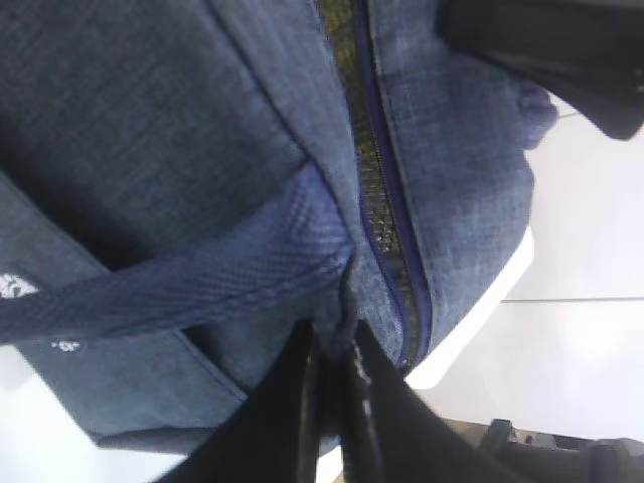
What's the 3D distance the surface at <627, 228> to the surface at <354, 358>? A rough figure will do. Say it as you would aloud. Ninety-six centimetres
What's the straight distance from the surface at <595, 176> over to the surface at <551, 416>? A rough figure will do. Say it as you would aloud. Sixty-six centimetres
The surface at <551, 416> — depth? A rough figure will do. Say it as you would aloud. One hundred twenty-two centimetres
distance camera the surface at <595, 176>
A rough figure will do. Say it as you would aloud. Eighty-seven centimetres
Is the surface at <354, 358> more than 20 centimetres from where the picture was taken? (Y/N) N
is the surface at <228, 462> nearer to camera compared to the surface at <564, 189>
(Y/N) Y
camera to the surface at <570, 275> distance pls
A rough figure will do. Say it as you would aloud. One hundred centimetres
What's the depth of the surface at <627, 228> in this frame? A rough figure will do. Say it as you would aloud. Eighty-nine centimetres
